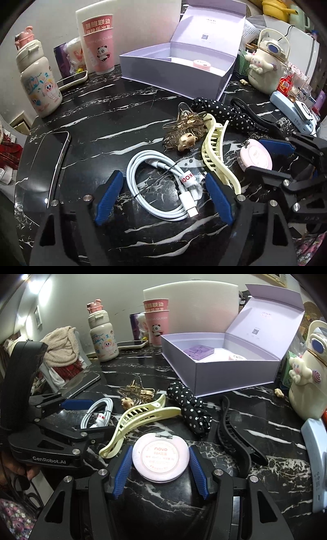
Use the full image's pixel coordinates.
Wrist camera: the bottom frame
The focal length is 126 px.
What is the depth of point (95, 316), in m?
0.254
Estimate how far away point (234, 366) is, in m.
0.158
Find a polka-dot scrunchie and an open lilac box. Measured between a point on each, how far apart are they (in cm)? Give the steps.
Polka-dot scrunchie: at (190, 409), depth ≈ 14.0 cm
Open lilac box: at (221, 366), depth ≈ 15.5 cm
Difference in the image plane ≈ 8.1 cm
Depth difference = 15.5 − 14.0 = 1.5 cm
Total distance = √(difference in the image plane² + depth difference²) = √(8.1² + 1.5²) = 8.2 cm
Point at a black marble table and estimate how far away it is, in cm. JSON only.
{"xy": [235, 405], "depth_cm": 16.8}
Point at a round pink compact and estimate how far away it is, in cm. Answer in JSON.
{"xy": [160, 456], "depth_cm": 11.3}
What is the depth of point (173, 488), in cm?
10.3
